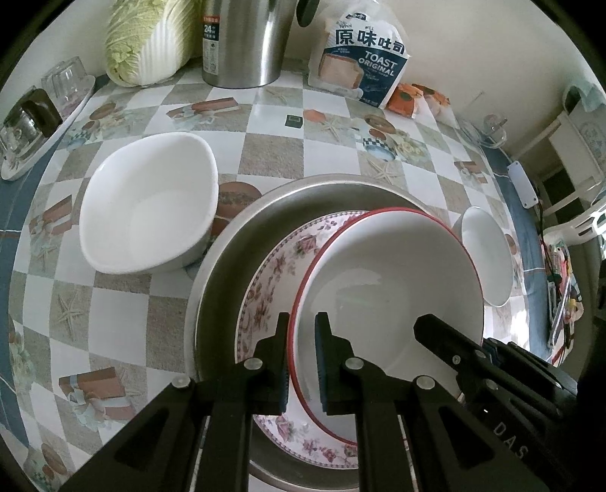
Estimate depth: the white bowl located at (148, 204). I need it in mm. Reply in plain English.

The camera is separated from the white bowl located at (148, 204) by 183mm.

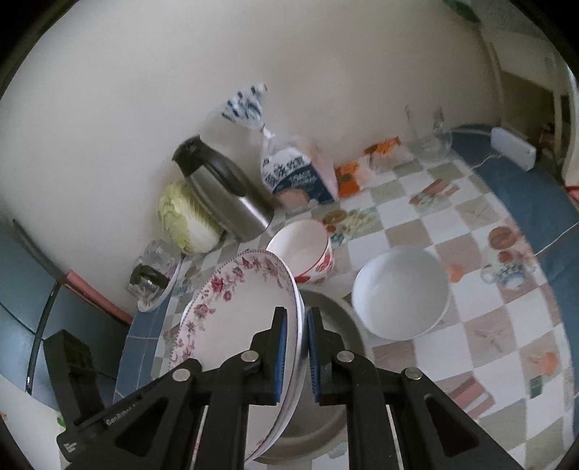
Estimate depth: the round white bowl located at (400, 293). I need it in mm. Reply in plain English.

The camera is separated from the round white bowl located at (400, 293) by 248mm.

